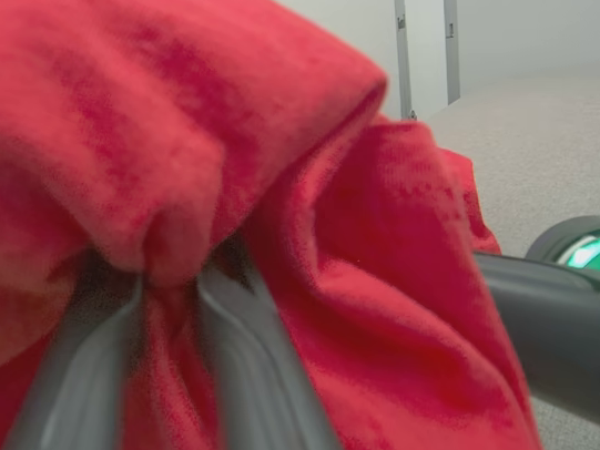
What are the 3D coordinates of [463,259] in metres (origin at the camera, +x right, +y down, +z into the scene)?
(0.025, 0.005, 0.093)

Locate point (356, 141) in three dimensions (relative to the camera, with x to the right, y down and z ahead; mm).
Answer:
(9, -14, 94)

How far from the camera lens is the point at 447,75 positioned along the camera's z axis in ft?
4.105

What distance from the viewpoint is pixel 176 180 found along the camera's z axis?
0.072 m

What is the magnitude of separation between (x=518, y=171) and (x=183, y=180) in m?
0.711

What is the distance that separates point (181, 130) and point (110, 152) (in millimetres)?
11

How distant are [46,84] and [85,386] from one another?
40mm

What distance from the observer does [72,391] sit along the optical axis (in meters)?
0.064

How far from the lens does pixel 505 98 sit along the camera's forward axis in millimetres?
1016

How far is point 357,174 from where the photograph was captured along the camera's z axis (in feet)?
0.313

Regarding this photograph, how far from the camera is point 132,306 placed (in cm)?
7.6

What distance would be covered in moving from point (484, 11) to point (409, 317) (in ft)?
3.905

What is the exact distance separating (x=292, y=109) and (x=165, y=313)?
0.119 feet

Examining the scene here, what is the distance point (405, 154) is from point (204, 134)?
0.034 m

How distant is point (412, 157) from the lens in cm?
9.3

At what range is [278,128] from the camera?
0.080 m

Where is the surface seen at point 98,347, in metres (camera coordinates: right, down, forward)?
(-0.027, 0.017, 0.070)

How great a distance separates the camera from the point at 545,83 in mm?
1077
